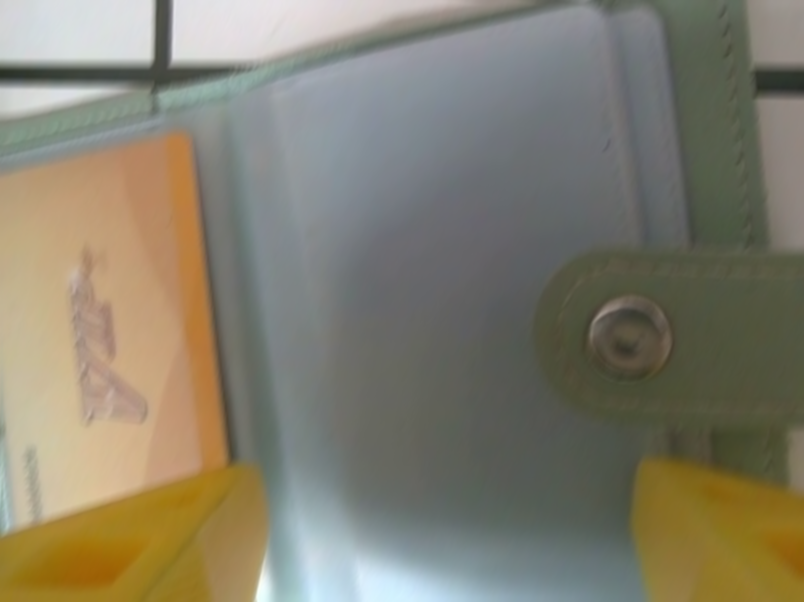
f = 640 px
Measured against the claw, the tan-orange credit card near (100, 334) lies left.
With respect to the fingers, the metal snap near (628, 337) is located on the right.
